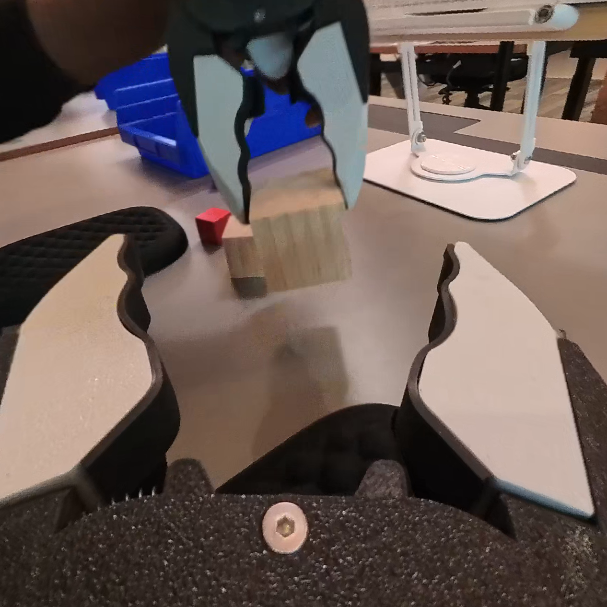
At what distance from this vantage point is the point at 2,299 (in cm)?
28.5

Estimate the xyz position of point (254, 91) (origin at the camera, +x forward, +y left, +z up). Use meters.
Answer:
(0.220, 0.031, 0.130)

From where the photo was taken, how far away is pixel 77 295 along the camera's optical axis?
0.093 metres

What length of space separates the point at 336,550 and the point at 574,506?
0.119 ft

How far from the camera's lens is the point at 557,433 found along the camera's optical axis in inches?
2.75

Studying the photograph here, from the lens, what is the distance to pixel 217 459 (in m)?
0.199

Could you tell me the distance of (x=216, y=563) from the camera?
5.0cm

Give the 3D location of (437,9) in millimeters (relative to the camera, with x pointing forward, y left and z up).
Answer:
(339, -126, 279)

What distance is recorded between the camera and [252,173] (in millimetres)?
506

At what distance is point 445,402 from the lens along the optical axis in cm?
7.4

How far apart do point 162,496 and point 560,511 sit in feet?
0.185

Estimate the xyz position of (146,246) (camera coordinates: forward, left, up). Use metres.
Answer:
(0.330, 0.139, 0.052)

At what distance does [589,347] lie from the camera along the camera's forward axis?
23.7 cm

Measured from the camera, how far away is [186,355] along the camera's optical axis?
25.4cm

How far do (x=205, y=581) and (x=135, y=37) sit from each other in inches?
12.87
